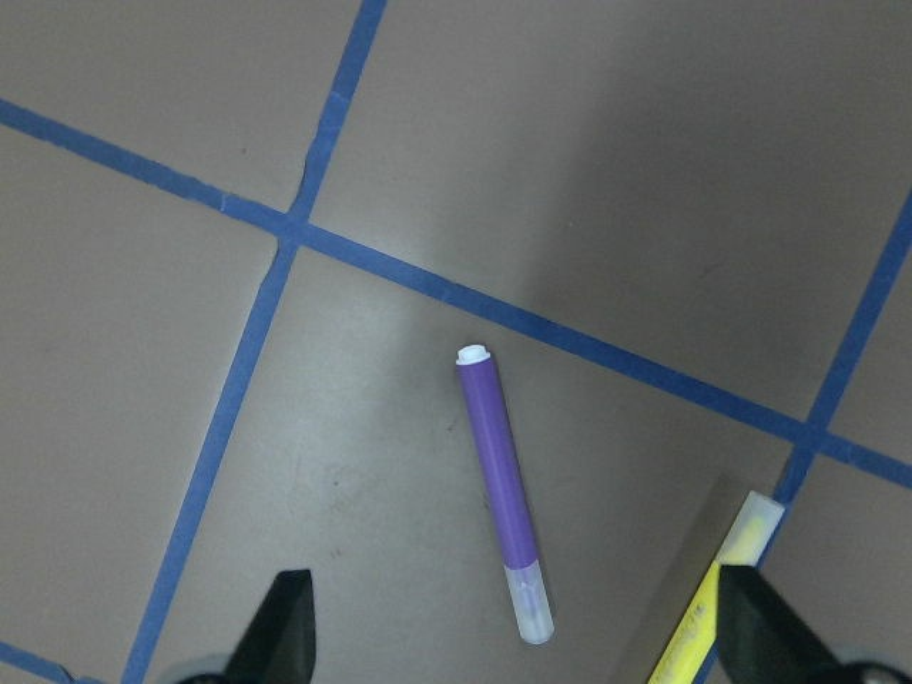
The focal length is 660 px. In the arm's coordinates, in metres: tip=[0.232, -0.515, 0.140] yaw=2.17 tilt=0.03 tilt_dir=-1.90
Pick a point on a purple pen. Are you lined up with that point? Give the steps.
Purple pen: at (502, 489)
Spot straight below the gripper: (497, 459)
Offset right in the image ≈ 0.002 m
Offset up in the image ≈ -0.013 m
Image right, in the arm's axes = (cos(yaw), sin(yaw)) = (cos(2.17), sin(2.17)) = (-0.564, 0.826)
Image up, in the arm's axes = (-sin(yaw), cos(yaw)) = (-0.826, -0.564)
Move = offset right × image right + offset up × image up = 0.002 × (-0.564, 0.826) + (-0.013) × (-0.826, -0.564) = (0.010, 0.009) m
Target = tip + move = (0.232, -0.515) + (0.010, 0.009) = (0.242, -0.506) m
Distance to move = √(0.010² + 0.009²) = 0.013 m
Lined up (within 0.02 m)? 0.013 < 0.02, so yes
